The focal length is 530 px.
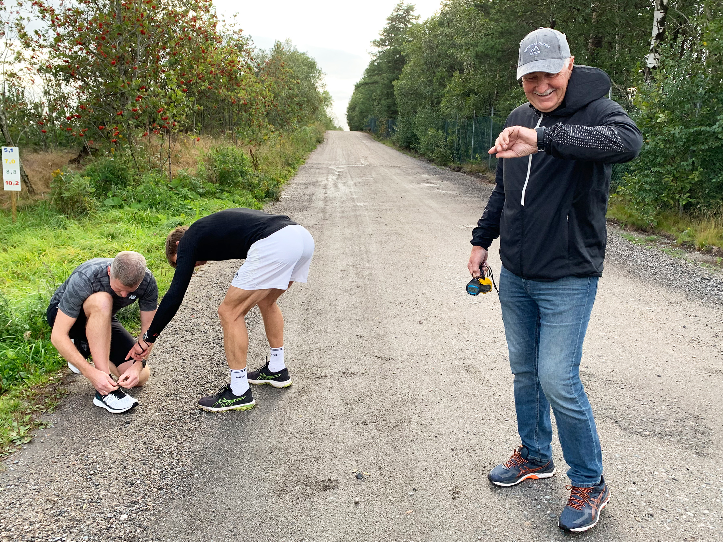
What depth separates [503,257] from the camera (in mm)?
2525

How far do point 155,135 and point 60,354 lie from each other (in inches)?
376

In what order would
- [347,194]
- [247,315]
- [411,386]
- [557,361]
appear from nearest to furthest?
1. [557,361]
2. [411,386]
3. [247,315]
4. [347,194]

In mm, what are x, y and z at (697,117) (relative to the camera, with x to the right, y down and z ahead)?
(5126, -2337, 7933)

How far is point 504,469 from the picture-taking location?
2752mm

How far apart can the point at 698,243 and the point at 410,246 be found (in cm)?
429

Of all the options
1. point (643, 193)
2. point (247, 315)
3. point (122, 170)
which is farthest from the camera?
point (122, 170)

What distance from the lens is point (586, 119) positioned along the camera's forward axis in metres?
2.16

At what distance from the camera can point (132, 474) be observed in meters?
2.88

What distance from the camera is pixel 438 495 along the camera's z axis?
8.84ft

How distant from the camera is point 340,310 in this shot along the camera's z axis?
210 inches

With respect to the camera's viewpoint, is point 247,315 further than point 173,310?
Yes

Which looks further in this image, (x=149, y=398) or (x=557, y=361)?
(x=149, y=398)

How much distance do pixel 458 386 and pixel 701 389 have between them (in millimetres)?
1731

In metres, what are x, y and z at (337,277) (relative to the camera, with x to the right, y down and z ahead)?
(-0.30, 0.08, 6.46)

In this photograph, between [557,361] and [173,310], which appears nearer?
[557,361]

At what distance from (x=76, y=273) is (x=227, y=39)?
14.3 meters

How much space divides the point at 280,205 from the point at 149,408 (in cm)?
847

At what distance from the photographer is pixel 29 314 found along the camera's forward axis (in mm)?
4545

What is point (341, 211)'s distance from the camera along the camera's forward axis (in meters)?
11.0

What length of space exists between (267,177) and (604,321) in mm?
10575

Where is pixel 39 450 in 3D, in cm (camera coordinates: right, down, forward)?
(-188, 105, 311)

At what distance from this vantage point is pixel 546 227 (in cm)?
229
